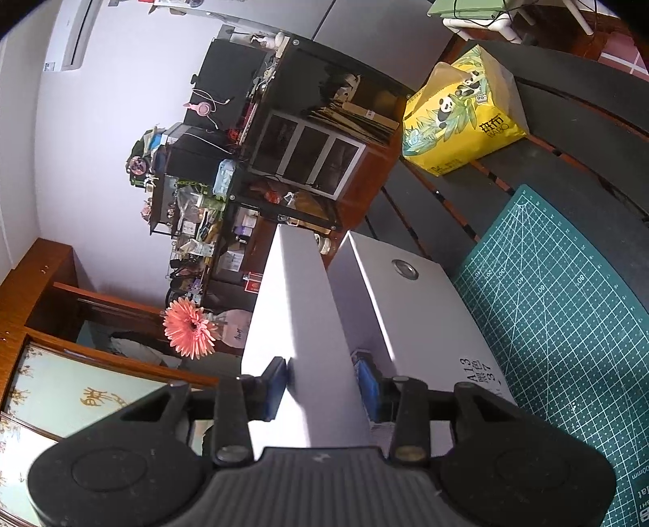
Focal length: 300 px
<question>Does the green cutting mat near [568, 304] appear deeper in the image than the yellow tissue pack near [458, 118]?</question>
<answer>No</answer>
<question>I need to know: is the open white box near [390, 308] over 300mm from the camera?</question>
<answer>No</answer>
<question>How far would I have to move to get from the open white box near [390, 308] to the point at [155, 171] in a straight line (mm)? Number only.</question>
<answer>1835</answer>
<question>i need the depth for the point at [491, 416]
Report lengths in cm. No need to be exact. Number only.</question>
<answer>7</answer>
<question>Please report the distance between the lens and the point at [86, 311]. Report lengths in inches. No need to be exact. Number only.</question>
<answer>98</answer>
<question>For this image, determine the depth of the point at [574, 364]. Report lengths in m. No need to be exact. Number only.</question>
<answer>0.14</answer>
